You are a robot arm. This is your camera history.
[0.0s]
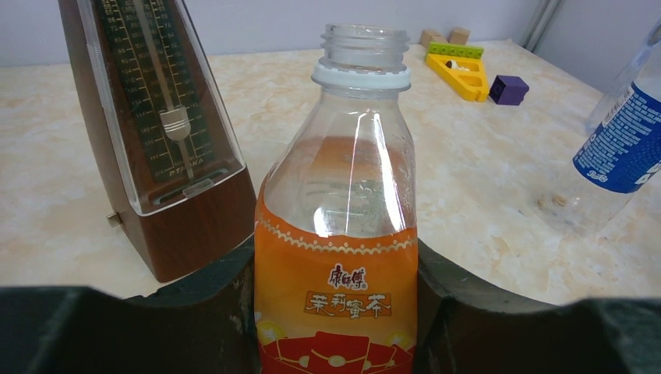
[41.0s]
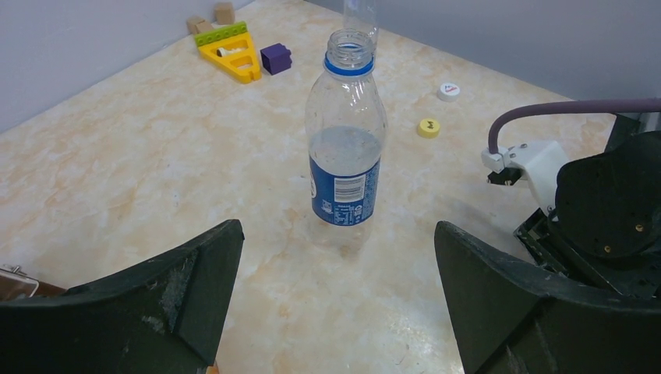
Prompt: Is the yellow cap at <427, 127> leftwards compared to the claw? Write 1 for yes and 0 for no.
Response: 0

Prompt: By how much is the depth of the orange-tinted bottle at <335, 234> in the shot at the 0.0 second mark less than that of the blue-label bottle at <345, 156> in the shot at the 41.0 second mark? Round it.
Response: 6 in

